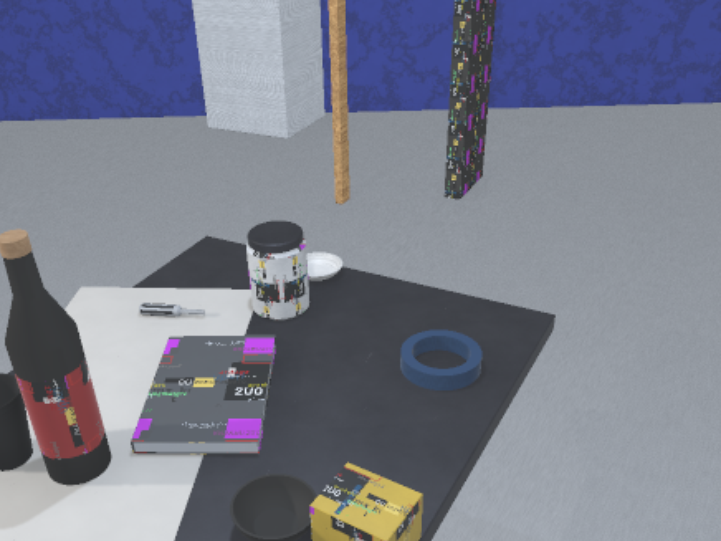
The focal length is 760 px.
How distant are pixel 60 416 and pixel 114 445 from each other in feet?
0.41

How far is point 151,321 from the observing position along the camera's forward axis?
3.708 feet

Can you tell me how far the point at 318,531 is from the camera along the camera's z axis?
0.73 metres

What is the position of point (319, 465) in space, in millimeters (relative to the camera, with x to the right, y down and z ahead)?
(-47, 225, 855)

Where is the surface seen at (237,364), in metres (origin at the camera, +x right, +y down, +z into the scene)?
(-0.166, 0.127, 0.997)

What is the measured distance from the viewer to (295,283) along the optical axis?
1.10 metres

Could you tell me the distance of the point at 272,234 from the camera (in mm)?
1095

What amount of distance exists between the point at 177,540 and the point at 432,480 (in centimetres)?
28.6

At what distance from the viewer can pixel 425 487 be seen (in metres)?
0.83

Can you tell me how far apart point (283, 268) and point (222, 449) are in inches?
12.00

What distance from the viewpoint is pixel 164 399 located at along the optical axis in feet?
3.06

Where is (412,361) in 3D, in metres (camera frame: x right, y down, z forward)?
(0.066, 0.120, 0.992)

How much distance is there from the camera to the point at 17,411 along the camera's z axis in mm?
820

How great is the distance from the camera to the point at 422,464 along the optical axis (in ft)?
2.81

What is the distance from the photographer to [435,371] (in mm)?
973
